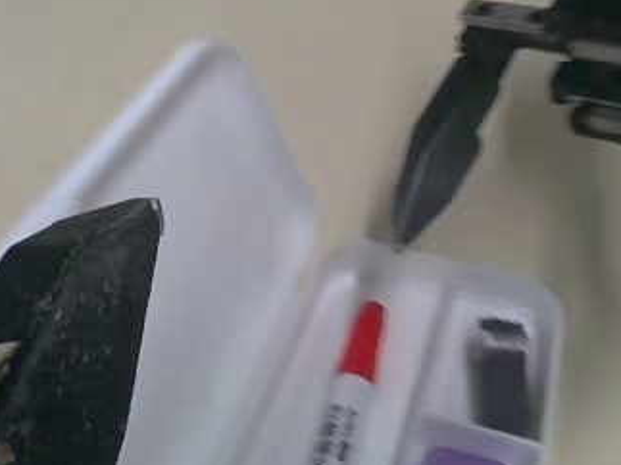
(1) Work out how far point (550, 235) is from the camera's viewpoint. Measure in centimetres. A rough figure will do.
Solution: I'd say 29 centimetres.
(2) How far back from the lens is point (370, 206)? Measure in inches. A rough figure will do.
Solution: Maybe 12 inches.
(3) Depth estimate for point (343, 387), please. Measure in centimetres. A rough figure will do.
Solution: Maybe 24 centimetres.
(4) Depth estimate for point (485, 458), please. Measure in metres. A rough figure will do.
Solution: 0.23 metres, roughly.
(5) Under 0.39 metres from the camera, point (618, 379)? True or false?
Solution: true
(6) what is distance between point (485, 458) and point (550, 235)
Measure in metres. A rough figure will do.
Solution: That's roughly 0.10 metres.
